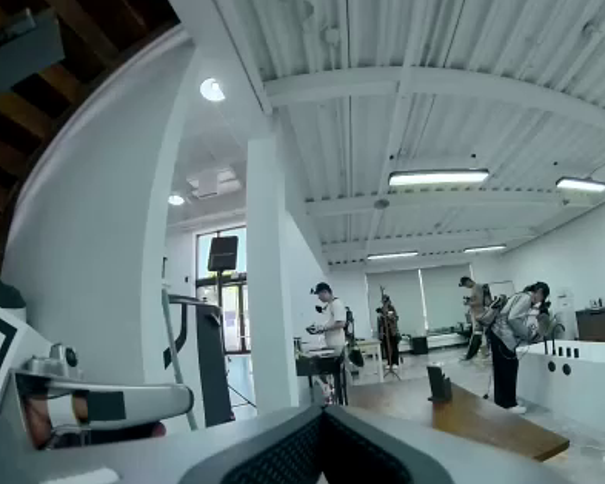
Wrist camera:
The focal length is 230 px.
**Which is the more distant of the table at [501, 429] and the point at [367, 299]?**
the point at [367, 299]

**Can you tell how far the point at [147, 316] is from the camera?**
2 feet

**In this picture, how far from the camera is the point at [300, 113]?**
7 feet

